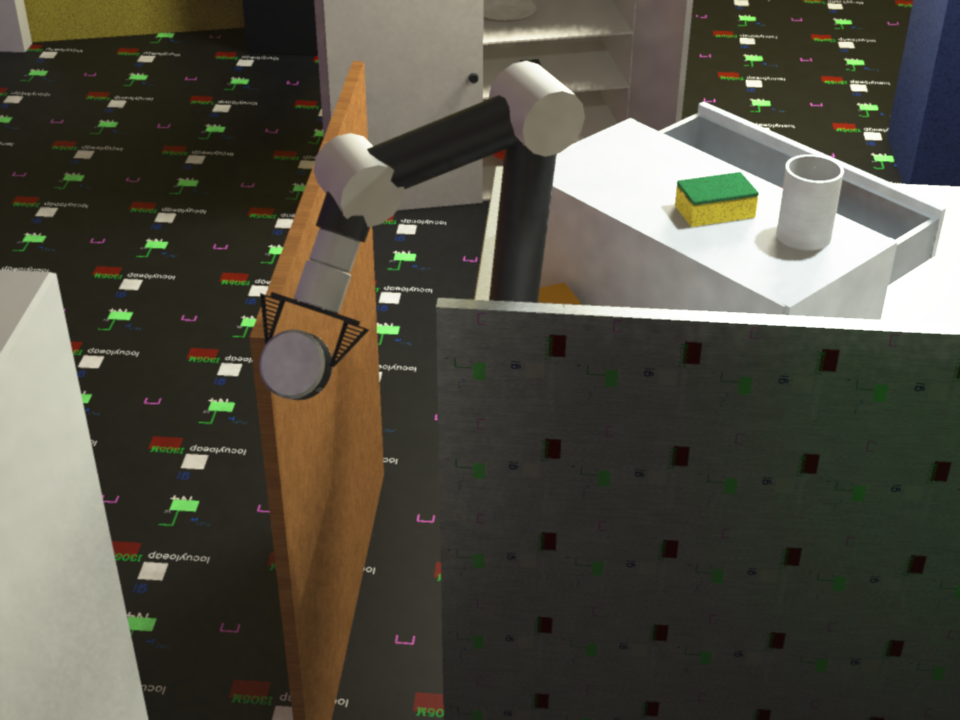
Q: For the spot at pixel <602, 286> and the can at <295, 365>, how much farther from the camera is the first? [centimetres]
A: 33
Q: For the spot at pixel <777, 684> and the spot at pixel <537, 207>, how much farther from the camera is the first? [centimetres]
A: 32
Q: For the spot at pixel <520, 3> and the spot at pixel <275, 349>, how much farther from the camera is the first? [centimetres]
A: 210
